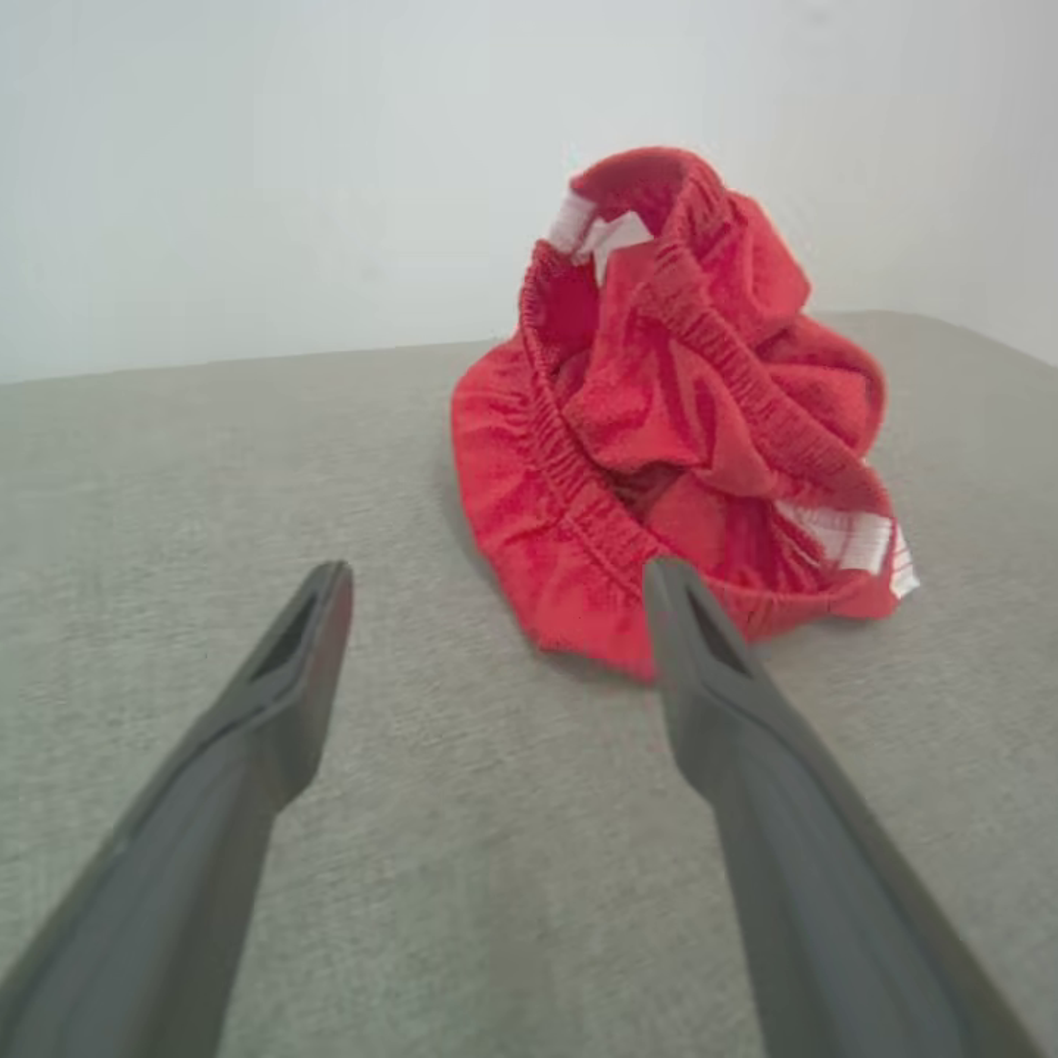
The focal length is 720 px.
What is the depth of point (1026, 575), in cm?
29.0
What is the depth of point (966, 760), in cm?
21.7
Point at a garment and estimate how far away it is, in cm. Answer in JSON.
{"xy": [669, 413], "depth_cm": 20.8}
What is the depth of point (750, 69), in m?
0.608
